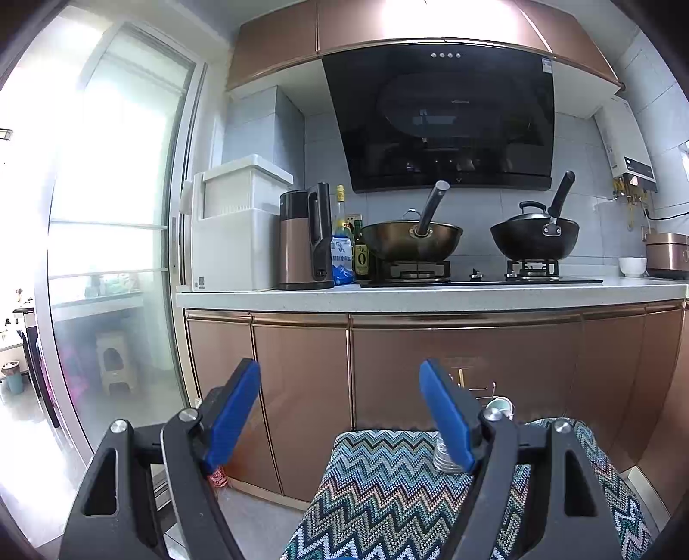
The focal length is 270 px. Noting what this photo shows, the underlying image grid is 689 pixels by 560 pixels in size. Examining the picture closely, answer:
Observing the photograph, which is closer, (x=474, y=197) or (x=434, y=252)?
(x=434, y=252)

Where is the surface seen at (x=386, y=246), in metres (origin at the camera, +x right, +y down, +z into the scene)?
(0.133, -0.126, 0.758)

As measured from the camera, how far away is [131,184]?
0.686 metres

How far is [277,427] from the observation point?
0.676 metres

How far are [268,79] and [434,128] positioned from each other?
688mm

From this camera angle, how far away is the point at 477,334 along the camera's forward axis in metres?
0.507

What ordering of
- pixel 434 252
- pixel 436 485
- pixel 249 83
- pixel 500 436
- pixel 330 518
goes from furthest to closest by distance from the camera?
pixel 249 83, pixel 434 252, pixel 436 485, pixel 330 518, pixel 500 436

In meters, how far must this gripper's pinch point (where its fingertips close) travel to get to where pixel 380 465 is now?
0.462

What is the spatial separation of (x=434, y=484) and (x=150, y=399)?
1.032 meters

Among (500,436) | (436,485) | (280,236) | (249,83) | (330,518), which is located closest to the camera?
(500,436)

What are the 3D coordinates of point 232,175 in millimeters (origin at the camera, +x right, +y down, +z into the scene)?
(-309, -323, 656)

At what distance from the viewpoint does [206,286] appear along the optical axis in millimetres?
696

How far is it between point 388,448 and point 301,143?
1.262 metres

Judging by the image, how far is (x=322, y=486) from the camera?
390 millimetres

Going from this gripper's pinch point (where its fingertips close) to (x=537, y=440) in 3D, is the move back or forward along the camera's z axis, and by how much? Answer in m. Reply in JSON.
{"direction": "back", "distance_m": 0.070}

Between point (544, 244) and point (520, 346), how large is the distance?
1.089 ft

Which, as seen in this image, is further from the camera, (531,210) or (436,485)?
(531,210)

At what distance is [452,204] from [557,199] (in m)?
0.585

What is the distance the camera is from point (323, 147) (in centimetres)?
115.2

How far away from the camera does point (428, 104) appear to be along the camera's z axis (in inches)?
27.12

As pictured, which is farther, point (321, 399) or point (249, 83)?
point (249, 83)

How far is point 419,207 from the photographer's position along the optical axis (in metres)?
1.064

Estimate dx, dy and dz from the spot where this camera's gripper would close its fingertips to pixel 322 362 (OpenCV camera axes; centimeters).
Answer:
(-4.5, 13.9, 48.3)

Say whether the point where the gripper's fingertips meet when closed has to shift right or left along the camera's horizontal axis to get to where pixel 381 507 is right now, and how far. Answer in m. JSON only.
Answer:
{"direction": "right", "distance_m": 0.068}

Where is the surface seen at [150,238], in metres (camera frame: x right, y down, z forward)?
(-0.729, -0.197, 0.804)

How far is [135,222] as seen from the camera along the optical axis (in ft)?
2.398

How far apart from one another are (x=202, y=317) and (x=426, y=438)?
0.689 metres
